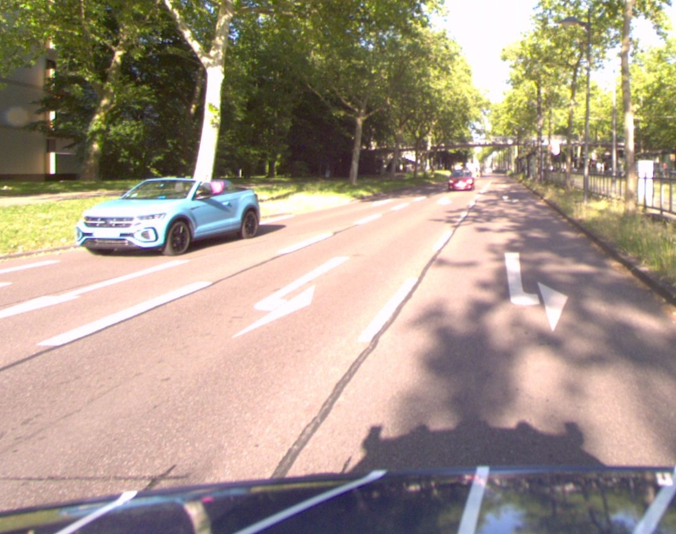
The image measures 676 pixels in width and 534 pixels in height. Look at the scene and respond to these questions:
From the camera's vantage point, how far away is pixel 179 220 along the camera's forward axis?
12.3m

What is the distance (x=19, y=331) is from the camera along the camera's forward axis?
7791 millimetres

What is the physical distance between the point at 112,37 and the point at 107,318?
33668mm

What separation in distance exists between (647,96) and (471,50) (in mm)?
29828

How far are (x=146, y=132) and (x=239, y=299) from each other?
1160 inches

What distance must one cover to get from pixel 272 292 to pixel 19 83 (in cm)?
3870

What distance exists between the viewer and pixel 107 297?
9.46 m

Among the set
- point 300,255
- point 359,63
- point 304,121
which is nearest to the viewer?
point 300,255

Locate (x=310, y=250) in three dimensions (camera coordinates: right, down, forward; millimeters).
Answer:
(-423, -379, 13107)

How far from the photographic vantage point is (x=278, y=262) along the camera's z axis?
11532 millimetres

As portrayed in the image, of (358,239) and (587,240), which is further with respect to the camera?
(358,239)

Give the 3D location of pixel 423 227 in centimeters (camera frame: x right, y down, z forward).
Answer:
(250, -109, 1657)

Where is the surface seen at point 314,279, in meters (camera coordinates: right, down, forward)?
(-0.24, 0.17, 9.74)

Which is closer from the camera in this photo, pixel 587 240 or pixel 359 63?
pixel 587 240

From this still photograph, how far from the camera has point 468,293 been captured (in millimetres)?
7831

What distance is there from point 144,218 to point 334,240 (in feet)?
14.3

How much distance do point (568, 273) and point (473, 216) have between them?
10.7 metres

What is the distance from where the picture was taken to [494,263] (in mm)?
10014

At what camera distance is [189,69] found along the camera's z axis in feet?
127

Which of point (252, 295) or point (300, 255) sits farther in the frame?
point (300, 255)

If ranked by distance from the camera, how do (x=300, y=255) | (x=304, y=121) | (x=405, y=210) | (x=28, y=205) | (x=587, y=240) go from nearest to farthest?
(x=587, y=240)
(x=300, y=255)
(x=28, y=205)
(x=405, y=210)
(x=304, y=121)

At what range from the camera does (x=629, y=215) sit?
38.0 feet

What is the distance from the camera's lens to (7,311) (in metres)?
8.93
